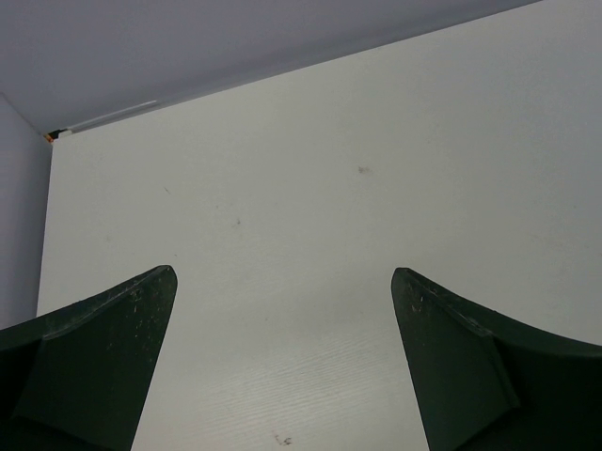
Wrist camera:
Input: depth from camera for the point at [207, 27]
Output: 594 mm.
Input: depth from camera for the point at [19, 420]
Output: 68 mm.
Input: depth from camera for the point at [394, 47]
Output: 643 mm.
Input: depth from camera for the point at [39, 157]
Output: 633 mm.
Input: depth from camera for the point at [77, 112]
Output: 658 mm.
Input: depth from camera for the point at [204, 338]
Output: 433 mm.
